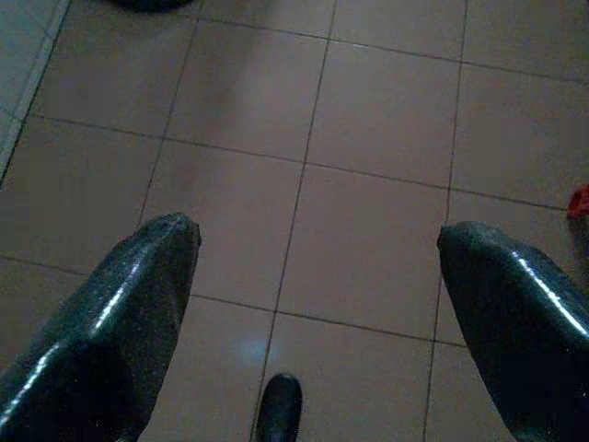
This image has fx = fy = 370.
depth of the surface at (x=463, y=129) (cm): 81.5
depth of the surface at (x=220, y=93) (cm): 84.3
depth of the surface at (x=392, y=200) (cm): 76.3
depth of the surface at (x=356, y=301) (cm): 69.9
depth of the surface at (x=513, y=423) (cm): 6.9
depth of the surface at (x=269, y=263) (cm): 74.4
